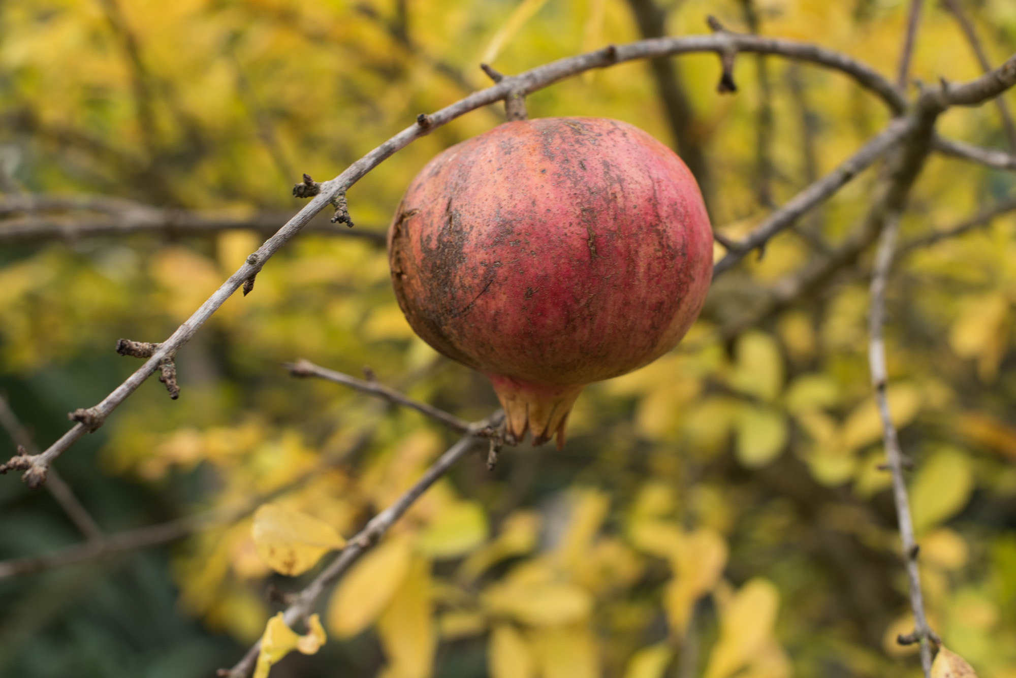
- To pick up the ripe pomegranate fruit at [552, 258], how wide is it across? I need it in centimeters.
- About 6.9 cm, judging by the image.
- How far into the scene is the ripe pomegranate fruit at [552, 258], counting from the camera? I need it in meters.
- That's 0.215 m.
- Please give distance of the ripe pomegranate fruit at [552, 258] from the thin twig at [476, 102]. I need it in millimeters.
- Close to 38 mm.
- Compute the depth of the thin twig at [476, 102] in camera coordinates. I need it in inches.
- The depth is 8.8 in.
